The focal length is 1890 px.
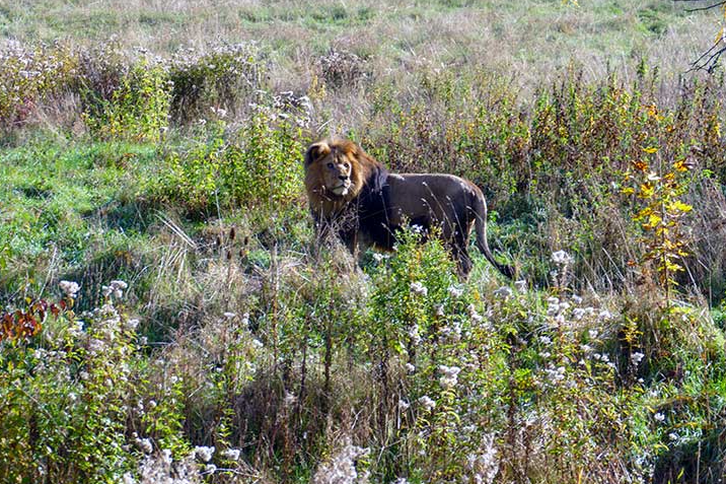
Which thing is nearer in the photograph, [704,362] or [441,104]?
[704,362]

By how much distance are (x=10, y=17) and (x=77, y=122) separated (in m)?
15.1

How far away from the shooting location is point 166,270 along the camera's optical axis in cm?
1550

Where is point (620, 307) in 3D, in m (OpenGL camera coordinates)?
(1.92, -0.49, -14.07)

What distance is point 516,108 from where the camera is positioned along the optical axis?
22.5 m

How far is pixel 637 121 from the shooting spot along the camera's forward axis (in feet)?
64.7

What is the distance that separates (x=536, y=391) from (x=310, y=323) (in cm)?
237

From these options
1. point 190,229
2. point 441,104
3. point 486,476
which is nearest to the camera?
point 486,476

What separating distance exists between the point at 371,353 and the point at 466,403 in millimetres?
1815

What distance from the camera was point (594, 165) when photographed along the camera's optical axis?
63.3 feet

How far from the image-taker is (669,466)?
11.6 meters

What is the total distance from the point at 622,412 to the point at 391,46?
2325cm

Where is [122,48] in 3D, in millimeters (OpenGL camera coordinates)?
(-3568, 2869, -27981)

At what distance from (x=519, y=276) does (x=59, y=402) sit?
6.78 m

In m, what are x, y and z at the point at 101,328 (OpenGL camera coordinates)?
(-1.40, -0.46, -10.10)

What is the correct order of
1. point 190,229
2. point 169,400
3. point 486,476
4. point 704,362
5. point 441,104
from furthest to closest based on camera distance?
point 441,104, point 190,229, point 704,362, point 169,400, point 486,476

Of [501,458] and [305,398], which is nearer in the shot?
[501,458]

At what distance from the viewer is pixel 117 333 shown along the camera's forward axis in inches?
389

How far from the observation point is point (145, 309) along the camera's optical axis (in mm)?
14798

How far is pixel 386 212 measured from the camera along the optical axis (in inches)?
640

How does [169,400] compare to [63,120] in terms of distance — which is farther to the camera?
[63,120]

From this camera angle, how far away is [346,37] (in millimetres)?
34339

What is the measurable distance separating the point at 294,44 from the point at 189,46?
285 cm
